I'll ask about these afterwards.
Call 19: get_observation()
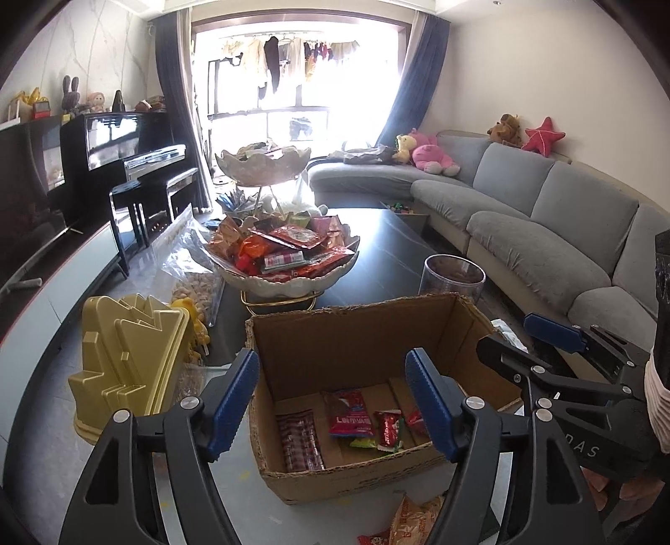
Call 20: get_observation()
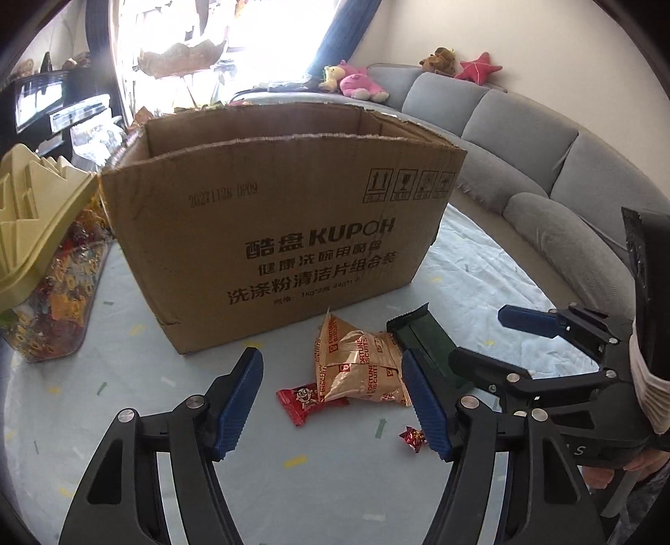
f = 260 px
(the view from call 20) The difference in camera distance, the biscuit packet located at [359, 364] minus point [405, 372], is 4.2 cm.
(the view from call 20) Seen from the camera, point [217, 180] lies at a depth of 9.8 cm.
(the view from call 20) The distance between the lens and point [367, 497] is 12.2 cm.
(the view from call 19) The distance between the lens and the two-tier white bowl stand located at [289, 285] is 36.5 cm.
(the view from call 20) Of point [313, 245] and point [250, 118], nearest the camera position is point [313, 245].
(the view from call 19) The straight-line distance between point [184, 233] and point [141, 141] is 199.8 cm.
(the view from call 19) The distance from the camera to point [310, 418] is 28.1 cm.
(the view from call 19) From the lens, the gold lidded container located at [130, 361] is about 18.3 cm away.
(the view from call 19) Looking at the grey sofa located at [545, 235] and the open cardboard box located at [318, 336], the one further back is the grey sofa.
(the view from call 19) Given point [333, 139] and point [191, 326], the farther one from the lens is point [333, 139].
